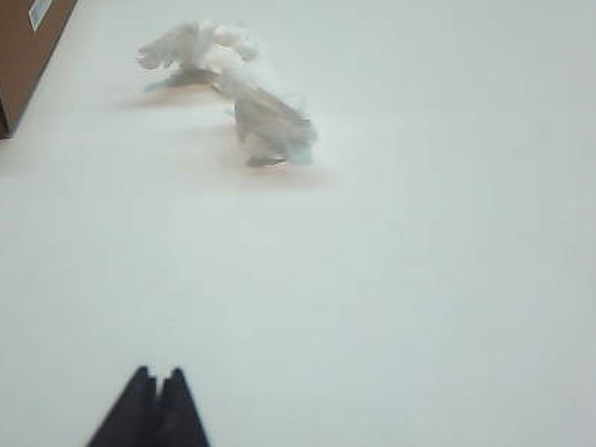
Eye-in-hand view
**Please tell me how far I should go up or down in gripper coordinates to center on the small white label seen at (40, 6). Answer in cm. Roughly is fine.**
6 down

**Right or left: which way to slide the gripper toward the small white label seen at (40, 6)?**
left

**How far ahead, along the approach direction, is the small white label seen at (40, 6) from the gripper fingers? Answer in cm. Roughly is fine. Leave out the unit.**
32

